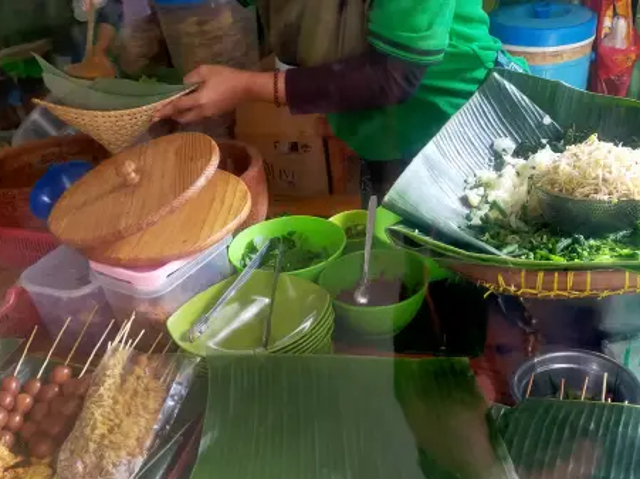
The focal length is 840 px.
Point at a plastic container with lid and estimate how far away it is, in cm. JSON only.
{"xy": [162, 285], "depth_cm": 120.7}
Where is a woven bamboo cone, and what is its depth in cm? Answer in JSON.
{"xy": [108, 122], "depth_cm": 122.5}
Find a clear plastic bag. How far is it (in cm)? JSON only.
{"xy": [121, 423], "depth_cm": 111.7}
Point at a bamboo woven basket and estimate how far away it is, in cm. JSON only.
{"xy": [566, 282], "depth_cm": 106.2}
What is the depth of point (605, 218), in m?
1.187
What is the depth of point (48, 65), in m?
1.320
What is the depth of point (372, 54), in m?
1.367
